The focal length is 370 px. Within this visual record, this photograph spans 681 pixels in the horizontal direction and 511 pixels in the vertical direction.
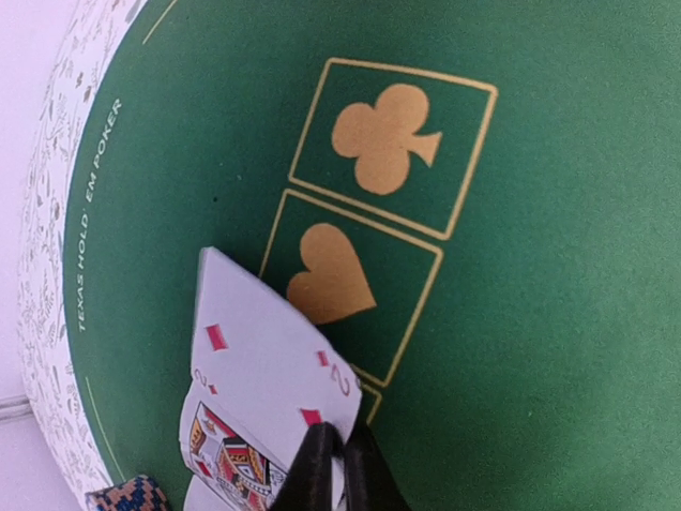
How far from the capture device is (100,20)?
0.732 ft

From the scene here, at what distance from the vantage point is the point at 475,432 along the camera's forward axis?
3.40 inches

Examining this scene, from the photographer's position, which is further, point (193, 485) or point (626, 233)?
point (193, 485)

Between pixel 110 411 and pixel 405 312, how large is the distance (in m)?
0.223

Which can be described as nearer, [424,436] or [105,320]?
[424,436]

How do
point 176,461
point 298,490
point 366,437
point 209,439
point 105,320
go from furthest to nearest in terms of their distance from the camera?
point 105,320
point 176,461
point 209,439
point 366,437
point 298,490

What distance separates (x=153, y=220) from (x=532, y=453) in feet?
0.573

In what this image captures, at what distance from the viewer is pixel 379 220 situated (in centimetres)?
10.0

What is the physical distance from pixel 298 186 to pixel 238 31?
3.07 inches

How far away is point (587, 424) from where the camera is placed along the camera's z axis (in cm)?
7.1

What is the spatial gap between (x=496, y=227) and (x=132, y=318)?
17.9cm

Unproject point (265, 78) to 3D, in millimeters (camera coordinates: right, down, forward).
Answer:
(-27, -64, 120)

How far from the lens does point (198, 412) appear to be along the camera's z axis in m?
0.140

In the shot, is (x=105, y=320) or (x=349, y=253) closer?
(x=349, y=253)

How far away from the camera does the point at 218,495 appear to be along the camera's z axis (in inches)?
5.41

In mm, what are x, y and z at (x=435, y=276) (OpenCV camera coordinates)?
(24, 6, 92)

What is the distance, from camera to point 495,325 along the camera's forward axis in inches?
3.32

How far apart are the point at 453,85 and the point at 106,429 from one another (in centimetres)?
29.4

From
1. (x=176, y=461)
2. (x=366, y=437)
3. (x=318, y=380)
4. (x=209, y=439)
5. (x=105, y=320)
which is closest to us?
(x=366, y=437)

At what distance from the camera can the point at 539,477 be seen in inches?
3.02

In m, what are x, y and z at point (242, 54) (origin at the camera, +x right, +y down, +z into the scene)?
(-0.039, -0.080, 0.126)

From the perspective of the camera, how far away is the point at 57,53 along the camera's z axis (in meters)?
0.290

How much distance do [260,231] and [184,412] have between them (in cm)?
9.5
